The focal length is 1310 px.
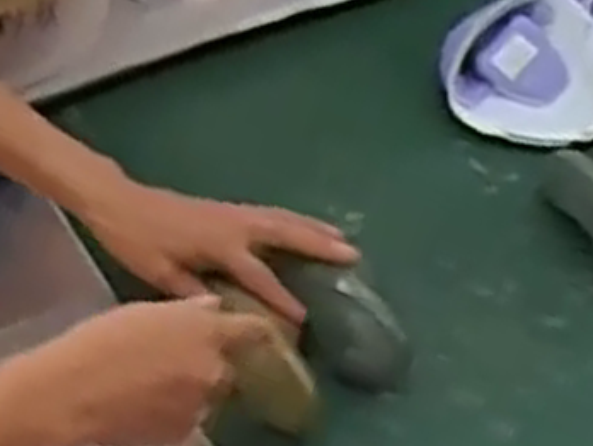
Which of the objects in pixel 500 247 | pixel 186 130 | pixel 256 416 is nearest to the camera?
pixel 256 416

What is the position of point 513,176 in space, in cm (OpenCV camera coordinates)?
(17.5, -3.7, 105.9)

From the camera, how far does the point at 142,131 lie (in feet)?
3.781

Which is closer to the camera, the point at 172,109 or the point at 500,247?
the point at 500,247

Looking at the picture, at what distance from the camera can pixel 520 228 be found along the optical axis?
102.0cm

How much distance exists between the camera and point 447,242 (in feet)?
3.355

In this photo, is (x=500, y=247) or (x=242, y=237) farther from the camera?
(x=500, y=247)

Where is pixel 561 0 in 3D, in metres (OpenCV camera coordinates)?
(0.225, -0.188, 1.129)

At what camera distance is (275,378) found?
0.845 meters

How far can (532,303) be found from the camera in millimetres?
971

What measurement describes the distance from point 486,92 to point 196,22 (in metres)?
0.285

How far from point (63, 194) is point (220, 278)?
0.126 meters

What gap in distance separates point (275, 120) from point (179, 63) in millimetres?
126

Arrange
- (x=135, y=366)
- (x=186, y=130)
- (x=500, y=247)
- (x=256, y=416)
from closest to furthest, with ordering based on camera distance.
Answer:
(x=135, y=366)
(x=256, y=416)
(x=500, y=247)
(x=186, y=130)

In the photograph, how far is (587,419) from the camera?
2.944ft

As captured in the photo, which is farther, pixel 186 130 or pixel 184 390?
pixel 186 130

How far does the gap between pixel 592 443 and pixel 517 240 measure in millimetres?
189

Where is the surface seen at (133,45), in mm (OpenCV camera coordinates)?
(-149, -162, 1203)

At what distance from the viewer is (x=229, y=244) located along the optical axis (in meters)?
0.896

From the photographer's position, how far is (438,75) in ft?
3.667

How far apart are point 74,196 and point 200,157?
0.216 meters

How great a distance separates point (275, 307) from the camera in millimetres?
917

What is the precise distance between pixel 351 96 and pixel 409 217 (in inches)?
6.20
